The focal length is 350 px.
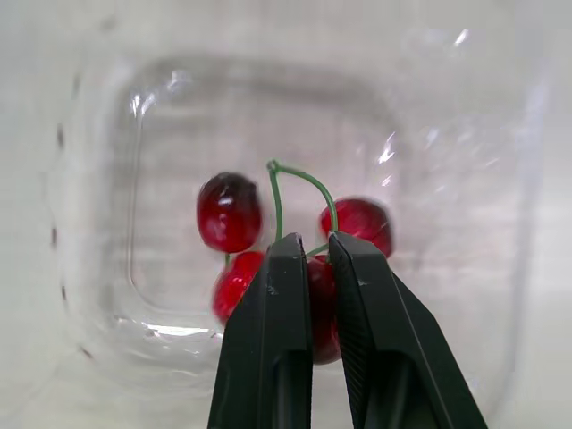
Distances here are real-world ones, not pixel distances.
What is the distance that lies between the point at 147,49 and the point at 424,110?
128 millimetres

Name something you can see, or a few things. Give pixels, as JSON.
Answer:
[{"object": "cherry stem", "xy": [276, 201]}, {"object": "clear bowl", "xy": [446, 134]}]

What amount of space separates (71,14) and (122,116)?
45 mm

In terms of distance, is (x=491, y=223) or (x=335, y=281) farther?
(x=491, y=223)

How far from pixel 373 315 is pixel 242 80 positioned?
0.125 m

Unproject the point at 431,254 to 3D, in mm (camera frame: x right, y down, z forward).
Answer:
(69, 19, 167)

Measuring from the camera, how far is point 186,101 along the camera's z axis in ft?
0.504

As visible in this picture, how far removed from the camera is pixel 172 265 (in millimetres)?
156

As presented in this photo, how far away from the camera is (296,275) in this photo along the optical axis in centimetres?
7.2

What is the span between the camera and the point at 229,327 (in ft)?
0.214

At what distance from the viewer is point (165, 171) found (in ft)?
0.505

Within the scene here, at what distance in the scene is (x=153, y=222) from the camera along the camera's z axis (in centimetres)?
15.4

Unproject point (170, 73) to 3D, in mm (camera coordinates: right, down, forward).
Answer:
(-51, -62, 151)

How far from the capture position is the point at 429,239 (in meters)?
0.166

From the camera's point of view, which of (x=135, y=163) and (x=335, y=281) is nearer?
(x=335, y=281)

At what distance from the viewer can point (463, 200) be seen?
0.550 ft
